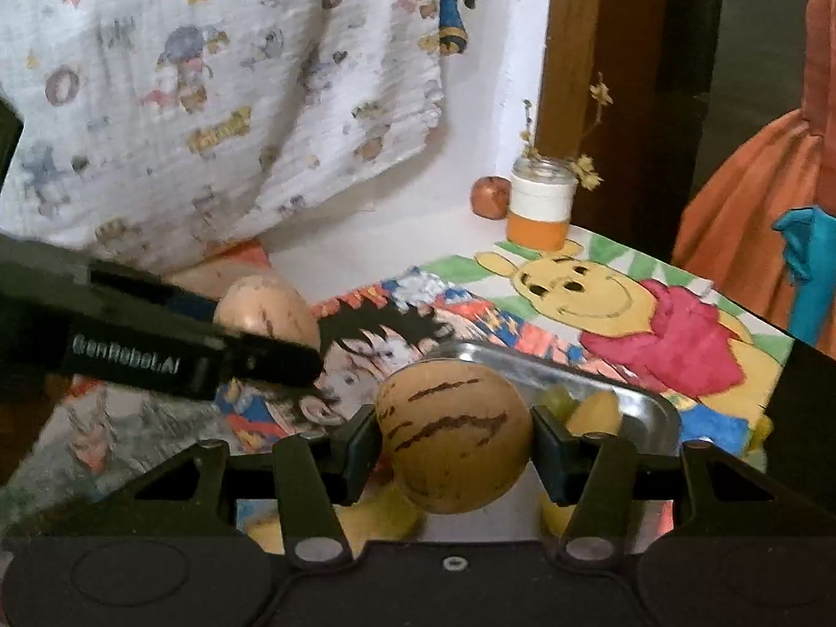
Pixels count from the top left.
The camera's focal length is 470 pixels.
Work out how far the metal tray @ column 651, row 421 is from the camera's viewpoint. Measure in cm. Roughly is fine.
31 cm
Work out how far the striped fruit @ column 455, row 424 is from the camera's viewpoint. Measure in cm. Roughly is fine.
11 cm
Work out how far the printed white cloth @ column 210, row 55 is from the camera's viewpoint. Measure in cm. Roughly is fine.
34 cm
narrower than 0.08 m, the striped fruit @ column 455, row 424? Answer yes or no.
yes
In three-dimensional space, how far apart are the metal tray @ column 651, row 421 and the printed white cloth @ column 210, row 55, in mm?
486 mm
